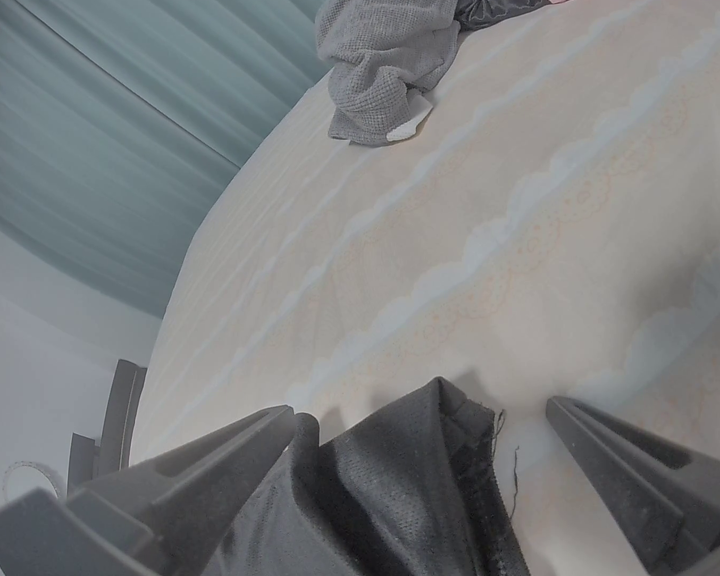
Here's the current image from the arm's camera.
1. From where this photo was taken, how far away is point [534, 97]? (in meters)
0.116 m.
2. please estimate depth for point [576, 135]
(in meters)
0.090 m.
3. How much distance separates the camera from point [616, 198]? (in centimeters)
7.0 cm.
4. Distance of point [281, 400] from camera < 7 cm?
Nope.
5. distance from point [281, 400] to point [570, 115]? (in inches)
9.1 in.
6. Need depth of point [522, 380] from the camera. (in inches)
3.0 in.
